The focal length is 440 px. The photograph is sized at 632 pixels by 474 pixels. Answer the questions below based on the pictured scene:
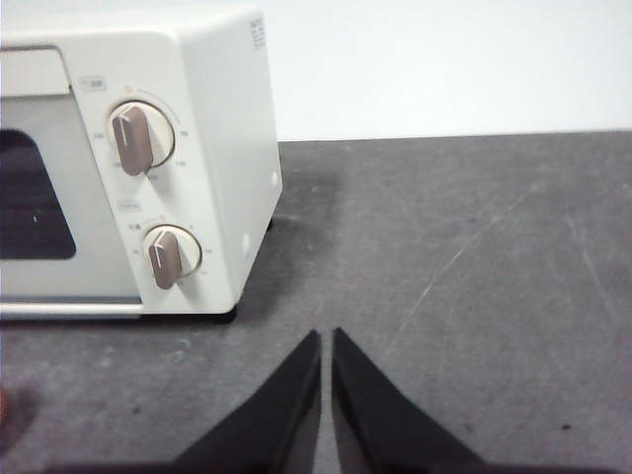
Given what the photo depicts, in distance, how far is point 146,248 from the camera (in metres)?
0.278

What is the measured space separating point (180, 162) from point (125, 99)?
0.135 feet

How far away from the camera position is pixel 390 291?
35.9cm

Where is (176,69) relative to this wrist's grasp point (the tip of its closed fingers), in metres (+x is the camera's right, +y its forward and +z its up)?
(-0.075, 0.102, 0.113)

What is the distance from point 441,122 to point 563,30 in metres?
0.196

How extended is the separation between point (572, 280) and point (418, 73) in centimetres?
40.0

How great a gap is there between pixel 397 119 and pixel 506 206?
0.265m

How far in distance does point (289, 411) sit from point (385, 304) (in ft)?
0.889

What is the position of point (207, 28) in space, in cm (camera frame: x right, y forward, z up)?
(-6.6, 25.5, 11.9)

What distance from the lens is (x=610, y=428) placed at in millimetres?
242

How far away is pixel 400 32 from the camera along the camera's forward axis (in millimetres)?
619

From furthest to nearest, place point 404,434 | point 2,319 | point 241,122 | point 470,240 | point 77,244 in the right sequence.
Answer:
point 470,240 → point 2,319 → point 241,122 → point 77,244 → point 404,434

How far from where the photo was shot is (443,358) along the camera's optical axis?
0.961ft

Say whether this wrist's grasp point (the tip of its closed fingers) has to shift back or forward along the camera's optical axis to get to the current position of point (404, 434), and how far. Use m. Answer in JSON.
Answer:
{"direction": "back", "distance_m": 0.051}

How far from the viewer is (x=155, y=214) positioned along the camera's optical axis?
0.875 ft

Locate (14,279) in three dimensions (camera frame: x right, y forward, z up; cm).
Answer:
(-21.2, 30.7, -3.0)

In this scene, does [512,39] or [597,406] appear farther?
[512,39]

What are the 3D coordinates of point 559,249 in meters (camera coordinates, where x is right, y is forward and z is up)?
(0.210, 0.400, -0.012)

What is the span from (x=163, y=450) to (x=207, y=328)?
9.9cm

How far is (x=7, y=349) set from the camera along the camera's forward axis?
32.2 centimetres

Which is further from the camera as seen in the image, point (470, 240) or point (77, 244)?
point (470, 240)

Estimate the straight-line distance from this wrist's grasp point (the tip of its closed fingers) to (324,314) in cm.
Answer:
21.7

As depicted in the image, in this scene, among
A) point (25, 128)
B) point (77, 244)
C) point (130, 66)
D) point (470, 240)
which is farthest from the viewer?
point (470, 240)

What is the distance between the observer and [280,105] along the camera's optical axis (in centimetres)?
67.8

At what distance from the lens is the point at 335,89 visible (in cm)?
66.3

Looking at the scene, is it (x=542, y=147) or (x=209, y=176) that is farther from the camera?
(x=542, y=147)

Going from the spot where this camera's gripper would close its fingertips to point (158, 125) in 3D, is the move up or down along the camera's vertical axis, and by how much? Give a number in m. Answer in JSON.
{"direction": "up", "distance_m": 0.088}
